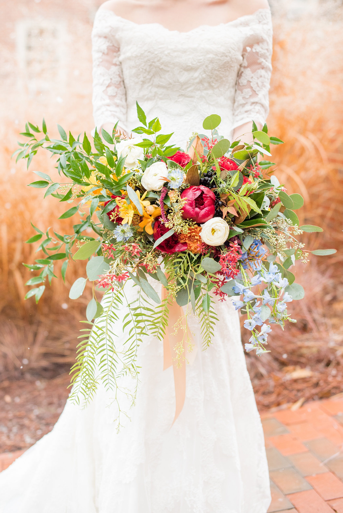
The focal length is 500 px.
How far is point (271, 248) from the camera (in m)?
1.02
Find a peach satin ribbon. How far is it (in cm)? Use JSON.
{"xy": [172, 353], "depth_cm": 110.5}
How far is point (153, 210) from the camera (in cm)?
96.8
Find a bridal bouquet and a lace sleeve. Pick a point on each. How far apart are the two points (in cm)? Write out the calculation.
Bridal bouquet: at (168, 234), depth ~ 93.8 cm
Lace sleeve: at (107, 75), depth ~ 133.4 cm
Gap in the image plane ~ 47.0 cm
Depth gap = 133.4 - 93.8 = 39.6 cm
Distance = sqrt(gap in the image plane**2 + depth gap**2) = sqrt(47.0**2 + 39.6**2) = 61.5 cm
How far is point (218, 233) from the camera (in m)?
0.93
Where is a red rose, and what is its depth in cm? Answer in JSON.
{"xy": [168, 241], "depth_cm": 98.0}
